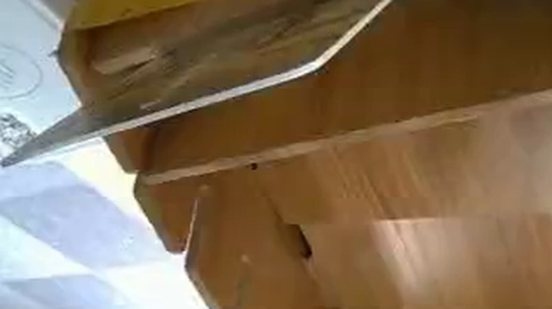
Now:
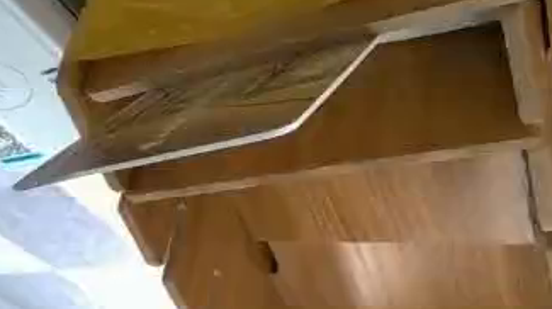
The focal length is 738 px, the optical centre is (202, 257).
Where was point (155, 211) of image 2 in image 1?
[174, 193]
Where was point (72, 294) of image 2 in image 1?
[111, 295]
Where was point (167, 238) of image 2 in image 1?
[188, 223]
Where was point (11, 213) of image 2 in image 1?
[47, 217]
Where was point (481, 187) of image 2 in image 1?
[535, 147]
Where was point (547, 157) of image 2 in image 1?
out of view
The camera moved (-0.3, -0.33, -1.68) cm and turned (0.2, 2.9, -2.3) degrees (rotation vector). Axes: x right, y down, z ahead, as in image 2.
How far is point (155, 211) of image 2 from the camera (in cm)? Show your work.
Same point in image 1: (174, 193)
Lens distortion: small
With the camera's turn undone = (174, 193) rotated by (-0.2, -2.9, 2.3) degrees = (139, 194)
Shift in y = 194 − 211 = -17 px
Pixels from centre = 194 − 257 = -63 px
Depth = (focal length × move down − pixels from centre × move ahead) / shift = (738 × (-0.33) − (-63) × (-1.68)) / (-17) = (-243.54 − 105.84) / (-17) = -349.38 / (-17) = 20.6 cm
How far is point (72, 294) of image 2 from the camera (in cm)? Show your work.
Same point in image 1: (111, 295)
Lens distortion: small
With the camera's turn undone = (111, 295) rotated by (-0.2, -2.9, 2.3) degrees = (71, 293)
Shift in x = 71 − 72 = -1 px, too small to triangulate
Depth ≈ 302.3 cm
